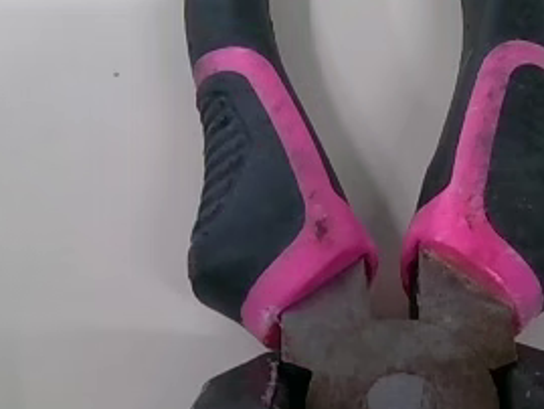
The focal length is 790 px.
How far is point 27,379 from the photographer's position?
10.1cm

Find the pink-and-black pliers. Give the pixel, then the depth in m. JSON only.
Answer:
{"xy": [318, 237], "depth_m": 0.090}

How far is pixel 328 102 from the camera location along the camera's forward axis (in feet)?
0.408

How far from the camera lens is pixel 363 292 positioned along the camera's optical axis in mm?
88

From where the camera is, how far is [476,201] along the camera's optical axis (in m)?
0.092

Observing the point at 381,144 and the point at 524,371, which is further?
the point at 381,144

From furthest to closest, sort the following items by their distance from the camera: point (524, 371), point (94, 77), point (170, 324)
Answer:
point (94, 77)
point (170, 324)
point (524, 371)

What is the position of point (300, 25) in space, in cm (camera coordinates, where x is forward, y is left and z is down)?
(13.3, -0.5, -2.8)

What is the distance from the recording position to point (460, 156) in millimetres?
96

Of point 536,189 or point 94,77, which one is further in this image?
point 94,77

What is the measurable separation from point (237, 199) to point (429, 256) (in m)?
0.024

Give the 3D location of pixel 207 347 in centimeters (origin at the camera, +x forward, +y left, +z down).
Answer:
(10.4, 0.8, 1.9)

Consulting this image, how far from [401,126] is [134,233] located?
4.2 centimetres

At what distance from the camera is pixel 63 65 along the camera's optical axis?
0.130m

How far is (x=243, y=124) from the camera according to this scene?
0.331 feet

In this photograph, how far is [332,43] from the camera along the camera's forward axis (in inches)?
5.14

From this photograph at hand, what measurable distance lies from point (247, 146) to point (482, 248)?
0.101ft

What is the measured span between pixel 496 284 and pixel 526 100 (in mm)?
27
